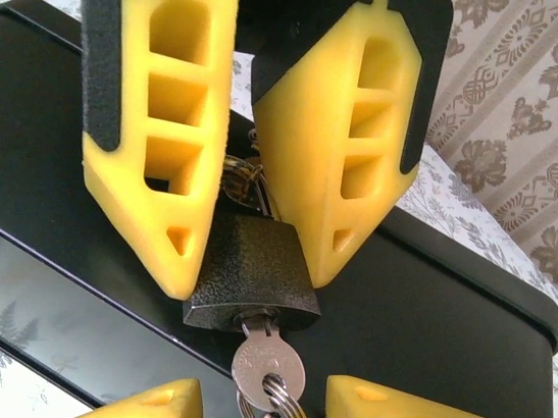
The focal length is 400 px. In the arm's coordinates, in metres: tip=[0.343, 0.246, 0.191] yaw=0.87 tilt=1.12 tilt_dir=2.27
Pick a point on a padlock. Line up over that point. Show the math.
Padlock: pixel (252, 269)
Where the gripper would land: (265, 396)
Error right in the image ~ -0.009 m
Error up in the image ~ 0.023 m
Image right, in the arm's axes = (cos(yaw), sin(yaw)) = (cos(0.87), sin(0.87)) = (0.645, 0.764)
Image up, in the arm's axes = (-sin(yaw), cos(yaw)) = (-0.764, 0.645)
Move = error right * image right + error up * image up = -0.009 * (0.645, 0.764) + 0.023 * (-0.764, 0.645) = (-0.023, 0.008) m
New position = tip + move = (0.343, 0.246) + (-0.023, 0.008) = (0.320, 0.254) m
Length of the move = sqrt((-0.023)**2 + 0.008**2) = 0.024 m
Already lined up (within 0.02 m)? 0.024 >= 0.02, so no
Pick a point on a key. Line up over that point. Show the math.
Key: pixel (266, 365)
Where the gripper would land: (265, 396)
Error right in the image ~ -0.003 m
Error up in the image ~ 0.002 m
Image right, in the arm's axes = (cos(yaw), sin(yaw)) = (cos(0.87), sin(0.87)) = (0.645, 0.764)
Image up, in the arm's axes = (-sin(yaw), cos(yaw)) = (-0.764, 0.645)
Move = error right * image right + error up * image up = -0.003 * (0.645, 0.764) + 0.002 * (-0.764, 0.645) = (-0.003, -0.001) m
New position = tip + move = (0.343, 0.246) + (-0.003, -0.001) = (0.340, 0.245) m
Length of the move = sqrt((-0.003)**2 + (-0.001)**2) = 0.003 m
Already lined up (within 0.02 m)? 0.003 < 0.02, so yes
